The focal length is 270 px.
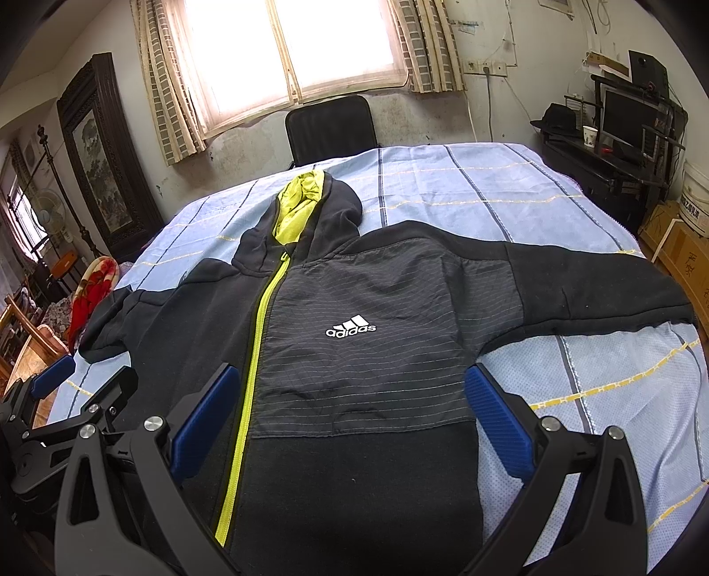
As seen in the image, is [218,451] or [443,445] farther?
[218,451]

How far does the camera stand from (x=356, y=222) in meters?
0.363

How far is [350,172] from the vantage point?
1.770 ft

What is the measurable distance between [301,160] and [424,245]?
1.195 m

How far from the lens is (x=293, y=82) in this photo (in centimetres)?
100.3

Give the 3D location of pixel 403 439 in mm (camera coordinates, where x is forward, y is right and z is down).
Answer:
(147, 32, 91)

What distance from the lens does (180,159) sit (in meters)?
1.085

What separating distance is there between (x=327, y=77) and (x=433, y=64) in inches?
20.10

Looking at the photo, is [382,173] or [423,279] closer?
[423,279]

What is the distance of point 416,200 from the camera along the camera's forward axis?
15.36 inches

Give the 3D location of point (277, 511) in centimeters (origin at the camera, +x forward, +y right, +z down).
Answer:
(12.4, -4.6, 13.9)

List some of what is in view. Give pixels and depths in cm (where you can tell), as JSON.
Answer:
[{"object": "white logo", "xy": [351, 328], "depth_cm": 23.0}, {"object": "long black sleeve", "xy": [598, 288]}]

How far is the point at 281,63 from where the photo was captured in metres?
0.945

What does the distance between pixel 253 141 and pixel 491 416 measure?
4.992 feet

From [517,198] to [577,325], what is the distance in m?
0.254

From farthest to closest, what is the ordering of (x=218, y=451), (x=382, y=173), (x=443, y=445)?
(x=382, y=173) > (x=218, y=451) > (x=443, y=445)

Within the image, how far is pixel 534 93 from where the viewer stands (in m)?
0.905

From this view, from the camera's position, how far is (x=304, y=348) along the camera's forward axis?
21.6cm
